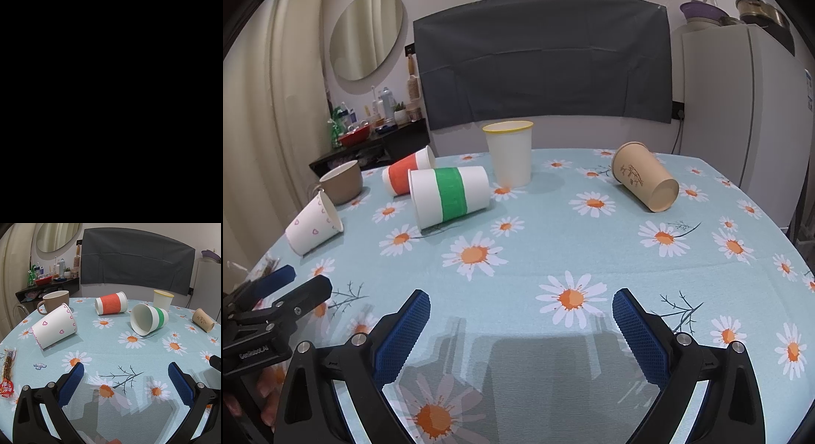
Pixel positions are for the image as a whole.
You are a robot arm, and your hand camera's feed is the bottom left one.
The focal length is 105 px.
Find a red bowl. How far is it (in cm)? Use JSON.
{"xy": [46, 281], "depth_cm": 60.9}
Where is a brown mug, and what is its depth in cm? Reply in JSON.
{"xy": [56, 302], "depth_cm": 26.5}
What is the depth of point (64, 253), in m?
0.668
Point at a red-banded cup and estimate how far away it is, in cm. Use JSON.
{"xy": [111, 305], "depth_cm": 30.2}
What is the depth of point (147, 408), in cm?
11.3
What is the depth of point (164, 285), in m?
0.931
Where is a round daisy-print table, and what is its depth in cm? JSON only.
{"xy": [108, 352], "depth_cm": 19.5}
